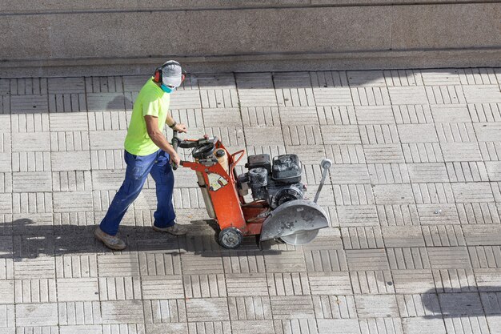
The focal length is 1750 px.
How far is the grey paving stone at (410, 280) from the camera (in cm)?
1447.0
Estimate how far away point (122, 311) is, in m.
13.73
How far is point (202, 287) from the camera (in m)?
14.18
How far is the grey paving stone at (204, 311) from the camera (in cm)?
1385.8
